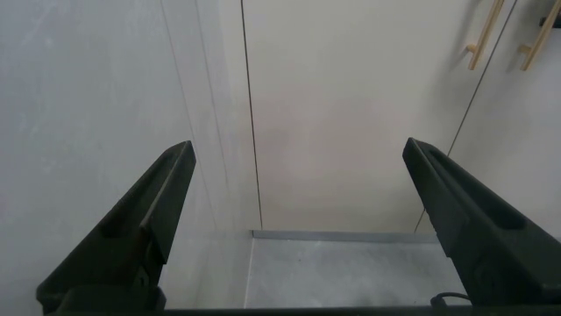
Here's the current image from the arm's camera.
**Question:** Compare the depth of the surface at (39, 175) and the surface at (230, 108). Which is farther? Reply in plain English.
**Answer:** Comparing the surface at (39, 175) with the surface at (230, 108), the object at greater depth is the surface at (230, 108).

**Question:** Would the surface at (489, 138) be farther from the viewpoint than the surface at (21, 270)?
**Answer:** Yes.

**Question:** Which is closer to the camera if you compare the surface at (215, 15) and the surface at (145, 115)? Reply in plain English.
**Answer:** Between the surface at (145, 115) and the surface at (215, 15), the nearer to the camera turns out to be the surface at (145, 115).

**Question:** What distance is the surface at (408, 36) from the camera at? Reply in plain English.
**Answer:** The surface at (408, 36) is at a depth of 17.1 inches.

**Question:** Could you tell me how far apart the surface at (39, 175) and the surface at (230, 108) really are? Reply in plain English.
**Answer:** Taking depth into account, the surface at (39, 175) and the surface at (230, 108) are 14.5 inches apart.

**Question:** If you stretched a string from the surface at (408, 36) straight to the surface at (21, 270), how long would it be? Reply in plain English.
**Answer:** Between the surface at (408, 36) and the surface at (21, 270), the distance is 19.6 inches.

